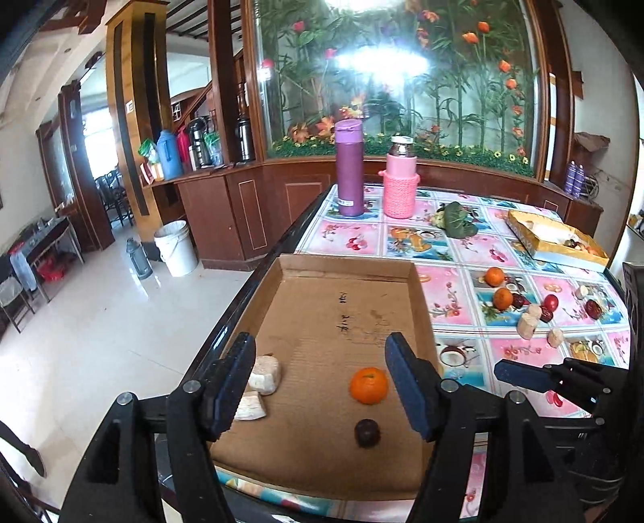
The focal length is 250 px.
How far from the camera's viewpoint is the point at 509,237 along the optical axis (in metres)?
0.458

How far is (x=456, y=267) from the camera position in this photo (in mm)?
379

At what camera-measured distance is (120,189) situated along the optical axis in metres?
2.894

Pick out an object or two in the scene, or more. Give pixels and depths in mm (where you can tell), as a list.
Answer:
- pink knitted jar (399, 183): 493 mm
- yellow box (552, 239)
- shallow cardboard tray (334, 266): 368 mm
- purple flask (349, 167): 507 mm
- green leafy vegetable (457, 219): 458 mm
- dark round fruit (366, 433): 169 mm

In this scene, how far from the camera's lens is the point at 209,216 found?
151.7 centimetres

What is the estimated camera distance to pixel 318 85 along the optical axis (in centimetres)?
112.9

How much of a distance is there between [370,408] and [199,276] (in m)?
1.825

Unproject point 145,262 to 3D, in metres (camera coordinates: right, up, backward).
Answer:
(-1.517, 0.075, -1.759)

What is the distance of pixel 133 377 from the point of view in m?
0.994

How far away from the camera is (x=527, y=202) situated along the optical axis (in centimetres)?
111.6

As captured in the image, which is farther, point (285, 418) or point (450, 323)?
point (450, 323)

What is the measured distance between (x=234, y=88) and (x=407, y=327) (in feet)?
5.726

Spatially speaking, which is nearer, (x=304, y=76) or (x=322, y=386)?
(x=322, y=386)

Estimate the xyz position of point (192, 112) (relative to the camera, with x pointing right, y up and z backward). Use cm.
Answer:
(-101.9, 126.0, -147.5)

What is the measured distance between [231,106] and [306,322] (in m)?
1.605

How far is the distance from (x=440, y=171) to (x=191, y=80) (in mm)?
4596

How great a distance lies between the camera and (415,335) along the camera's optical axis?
0.277m

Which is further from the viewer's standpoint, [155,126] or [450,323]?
[155,126]
